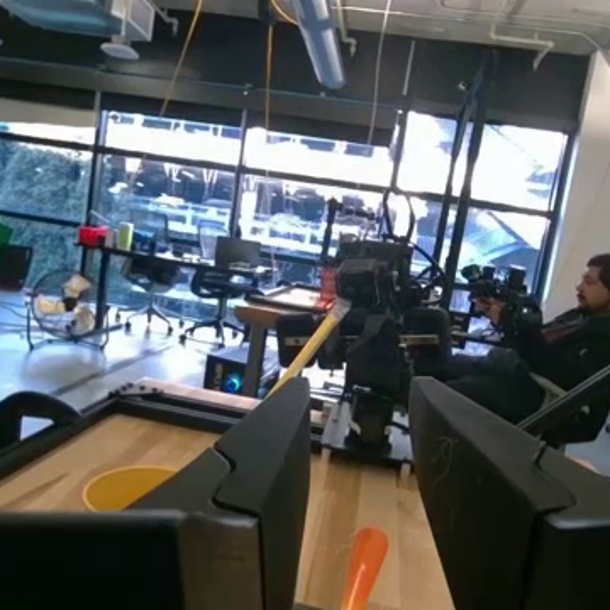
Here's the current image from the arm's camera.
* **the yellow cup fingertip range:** 330 millimeters
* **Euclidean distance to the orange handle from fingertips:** 256 millimeters
